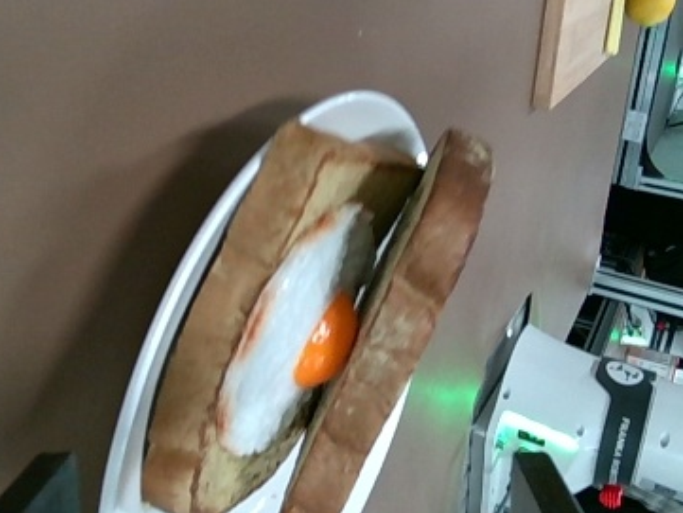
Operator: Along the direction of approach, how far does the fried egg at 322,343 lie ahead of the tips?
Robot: Around 65 millimetres
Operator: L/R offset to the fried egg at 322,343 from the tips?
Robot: Right 4 millimetres
